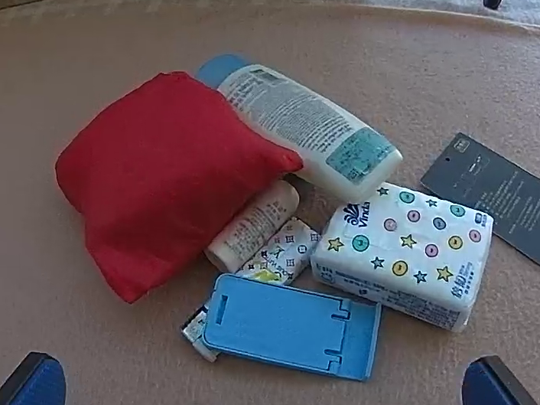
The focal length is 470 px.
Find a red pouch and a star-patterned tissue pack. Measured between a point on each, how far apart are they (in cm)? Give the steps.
Red pouch: pixel (165, 179), depth ≈ 21.3 cm
Star-patterned tissue pack: pixel (406, 253), depth ≈ 19.8 cm
Difference in the image plane ≈ 11.2 cm
Depth difference = 21.3 - 19.8 = 1.5 cm
Straight-line distance = √(difference in the image plane² + depth difference²) = √(11.2² + 1.5²) = 11.3 cm
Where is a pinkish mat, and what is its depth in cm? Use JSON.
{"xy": [528, 57], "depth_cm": 28.9}
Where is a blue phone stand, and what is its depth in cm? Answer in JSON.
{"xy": [295, 326], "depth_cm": 20.9}
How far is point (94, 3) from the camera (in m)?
0.409
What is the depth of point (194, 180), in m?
0.210
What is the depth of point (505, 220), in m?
0.228
